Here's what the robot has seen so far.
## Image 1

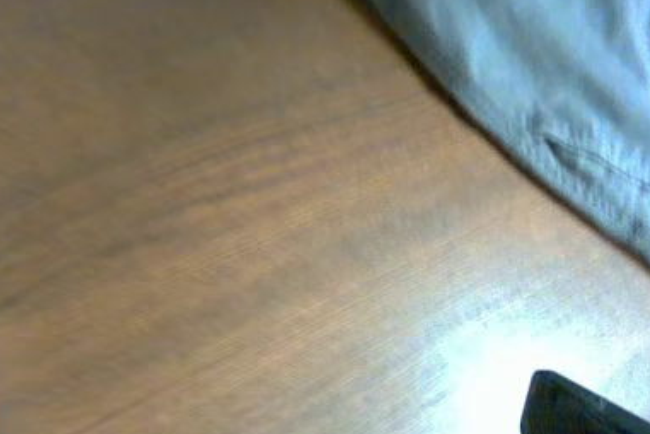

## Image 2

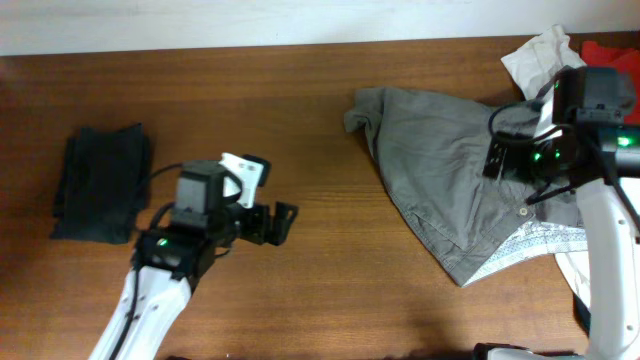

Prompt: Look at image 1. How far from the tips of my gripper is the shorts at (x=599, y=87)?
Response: 15.6 inches

